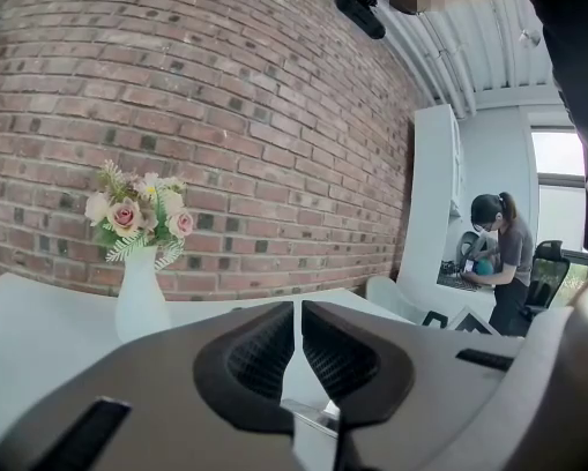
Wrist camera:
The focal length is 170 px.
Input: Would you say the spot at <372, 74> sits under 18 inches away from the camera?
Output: No
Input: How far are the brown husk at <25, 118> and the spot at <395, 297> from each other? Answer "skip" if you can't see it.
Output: skip
